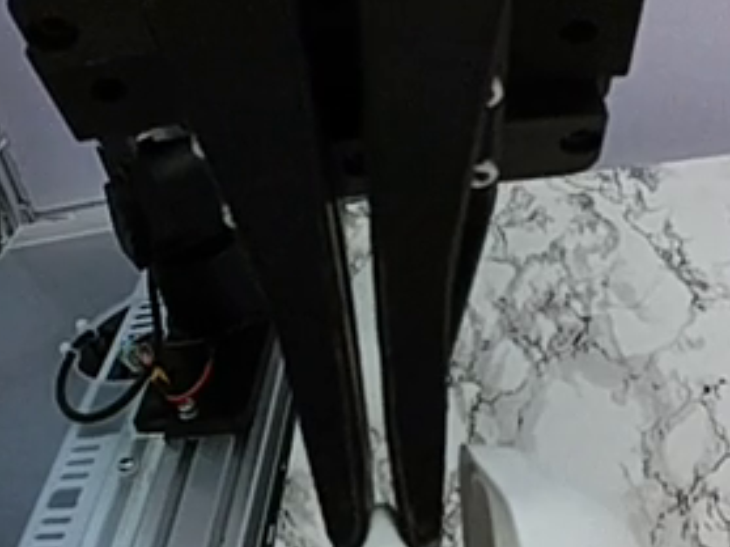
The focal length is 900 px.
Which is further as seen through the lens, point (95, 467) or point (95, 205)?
point (95, 205)

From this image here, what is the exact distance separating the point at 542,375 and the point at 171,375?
0.21 meters

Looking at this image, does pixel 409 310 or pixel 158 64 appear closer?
pixel 409 310

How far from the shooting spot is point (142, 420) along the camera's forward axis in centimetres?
48.8

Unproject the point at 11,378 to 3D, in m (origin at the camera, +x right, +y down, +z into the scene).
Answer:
(-0.237, 0.068, 0.571)

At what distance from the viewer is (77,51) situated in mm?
128

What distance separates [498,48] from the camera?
0.11 m

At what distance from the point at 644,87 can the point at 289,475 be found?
0.42 metres

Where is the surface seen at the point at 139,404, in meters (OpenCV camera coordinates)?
(-0.128, 0.074, 0.500)

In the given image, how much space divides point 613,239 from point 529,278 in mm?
65

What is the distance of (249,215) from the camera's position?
0.362 ft

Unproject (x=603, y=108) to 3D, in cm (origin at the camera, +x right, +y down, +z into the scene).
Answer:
(4.2, -2.9, 15.4)

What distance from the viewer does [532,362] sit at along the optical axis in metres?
0.48

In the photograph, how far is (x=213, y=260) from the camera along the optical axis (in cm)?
51.2

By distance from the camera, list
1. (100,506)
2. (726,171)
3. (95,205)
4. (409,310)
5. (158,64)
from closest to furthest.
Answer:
1. (409,310)
2. (158,64)
3. (100,506)
4. (726,171)
5. (95,205)

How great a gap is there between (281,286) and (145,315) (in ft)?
1.68

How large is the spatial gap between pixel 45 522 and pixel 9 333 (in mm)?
212

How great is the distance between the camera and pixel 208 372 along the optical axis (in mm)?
504

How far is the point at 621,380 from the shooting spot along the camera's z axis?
452 mm

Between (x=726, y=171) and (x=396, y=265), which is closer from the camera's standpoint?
(x=396, y=265)

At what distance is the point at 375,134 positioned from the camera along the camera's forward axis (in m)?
0.11

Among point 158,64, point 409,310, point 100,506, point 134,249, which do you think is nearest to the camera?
point 409,310

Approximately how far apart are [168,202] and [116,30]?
34.8cm
